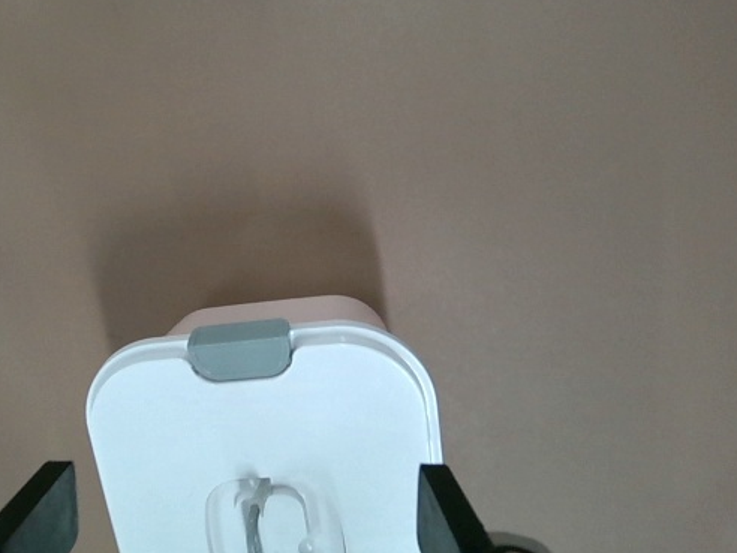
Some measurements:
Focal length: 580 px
Question: Give me the fingertip distance to the lid at <259, 447>.
Answer: Distance is 9.0 inches.

